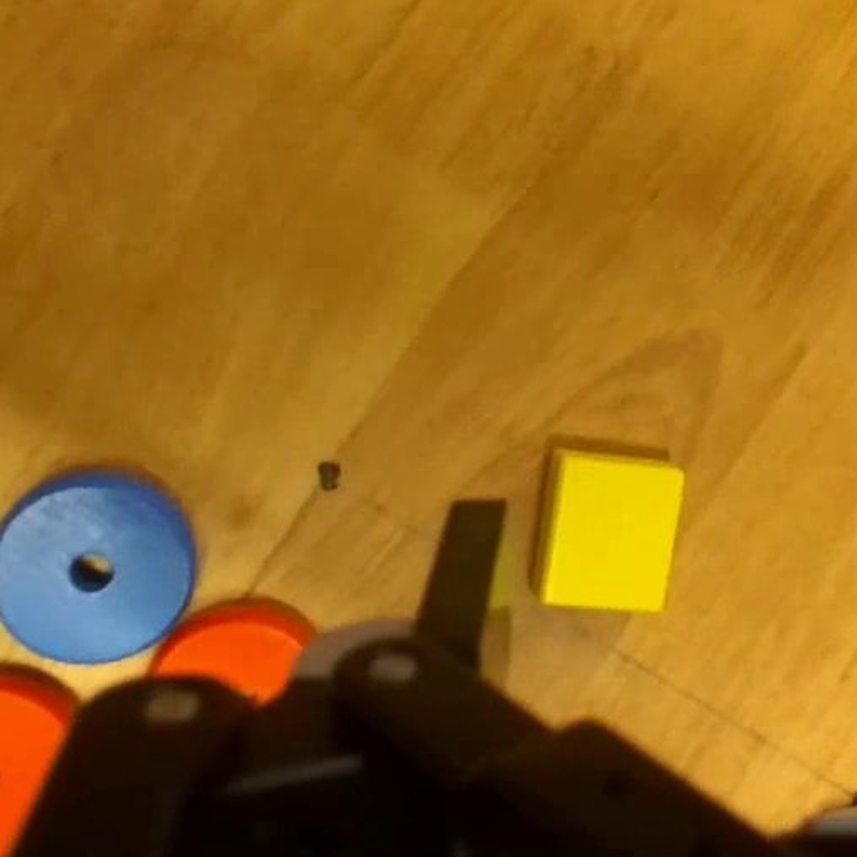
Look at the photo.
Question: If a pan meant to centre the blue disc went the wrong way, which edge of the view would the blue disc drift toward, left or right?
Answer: Left.

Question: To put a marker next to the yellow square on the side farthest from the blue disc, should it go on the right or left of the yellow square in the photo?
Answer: Right.

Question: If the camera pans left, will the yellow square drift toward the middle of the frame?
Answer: No.

